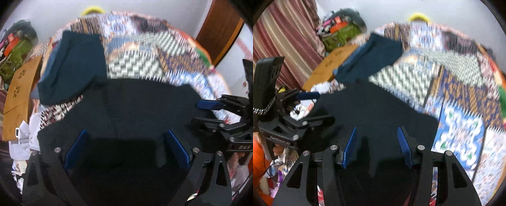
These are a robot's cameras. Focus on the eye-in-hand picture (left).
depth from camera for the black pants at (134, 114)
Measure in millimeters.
I'd estimate 152 mm.

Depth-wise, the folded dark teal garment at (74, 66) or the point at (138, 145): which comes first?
The point at (138, 145) is in front.

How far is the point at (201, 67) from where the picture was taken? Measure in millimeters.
The camera is 302 mm from the point at (201, 67).

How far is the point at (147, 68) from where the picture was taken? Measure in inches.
The point at (147, 68) sits about 9.7 in away.

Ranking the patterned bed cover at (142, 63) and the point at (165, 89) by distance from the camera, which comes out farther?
It would be the patterned bed cover at (142, 63).

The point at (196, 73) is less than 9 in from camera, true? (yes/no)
No.

